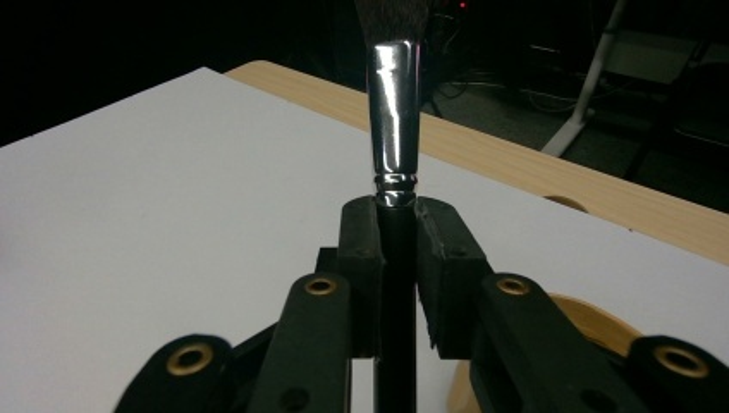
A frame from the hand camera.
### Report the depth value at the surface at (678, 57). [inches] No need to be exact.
47in

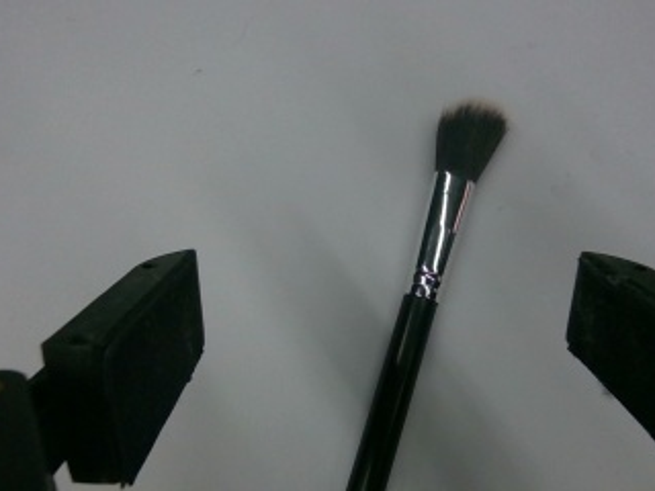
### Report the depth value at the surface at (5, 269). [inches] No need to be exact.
7in

